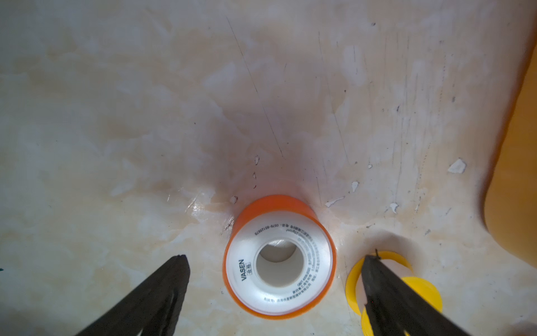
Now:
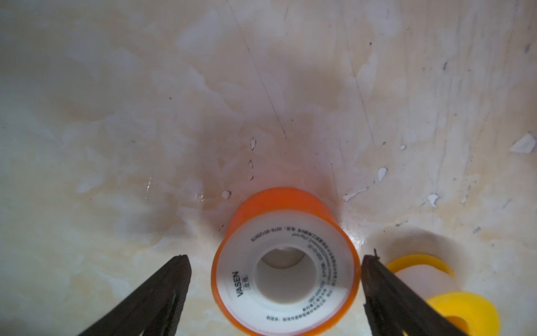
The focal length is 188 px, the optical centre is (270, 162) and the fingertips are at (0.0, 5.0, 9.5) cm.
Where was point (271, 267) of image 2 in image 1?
[268, 260]
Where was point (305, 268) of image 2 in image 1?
[295, 259]
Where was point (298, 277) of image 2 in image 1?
[289, 266]
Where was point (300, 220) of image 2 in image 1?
[292, 219]
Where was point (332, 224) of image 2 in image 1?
[317, 223]
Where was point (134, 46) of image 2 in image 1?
[169, 83]
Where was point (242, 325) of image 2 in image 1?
[245, 305]
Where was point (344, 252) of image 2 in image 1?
[325, 245]
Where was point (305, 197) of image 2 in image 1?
[296, 202]
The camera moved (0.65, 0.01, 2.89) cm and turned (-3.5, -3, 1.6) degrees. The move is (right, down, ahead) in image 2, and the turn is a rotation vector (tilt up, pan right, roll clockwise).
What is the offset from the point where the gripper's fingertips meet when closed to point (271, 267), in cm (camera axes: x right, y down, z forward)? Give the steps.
Same point in image 1: (268, 260)
Lens distortion: small
With the camera's turn undone = (268, 260) rotated by (3.5, 3, -1.6) degrees = (280, 246)
Disparity in y = 246 - 267 = -21 px
Pixels from centre = 246 - 162 = 84 px
Depth = (focal length · move down - pixels from centre · move ahead) / disparity = (188 · 0.01 - 84 · 2.89) / (-21) = (1.88 - 242.76) / (-21) = -240.88 / (-21) = 11.5 cm
Right of the camera ≈ 0.1 cm
Down from the camera ≈ 6.0 cm
From the fingertips = (right, down, depth) - fingertips = (0.1, 6.0, 11.5) - (0.0, 5.0, 9.5) = (0.1, 1.0, 2.0) cm
Between the fingers? maybe
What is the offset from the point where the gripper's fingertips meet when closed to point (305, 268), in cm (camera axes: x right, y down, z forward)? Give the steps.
Same point in image 1: (295, 259)
Lens distortion: small
With the camera's turn undone = (295, 259) rotated by (3.5, 3, -1.6) degrees = (307, 245)
Disparity in y = 245 - 268 = -23 px
Pixels from centre = 245 - 162 = 83 px
Depth = (focal length · move down - pixels from centre · move ahead) / disparity = (188 · 0.01 - 83 · 2.89) / (-23) = (1.88 - 239.87) / (-23) = -237.99 / (-23) = 10.3 cm
Right of the camera ≈ 1.9 cm
Down from the camera ≈ 5.5 cm
From the fingertips = (right, down, depth) - fingertips = (1.9, 5.5, 10.3) - (0.0, 5.0, 9.5) = (1.9, 0.5, 0.8) cm
Between the fingers? yes
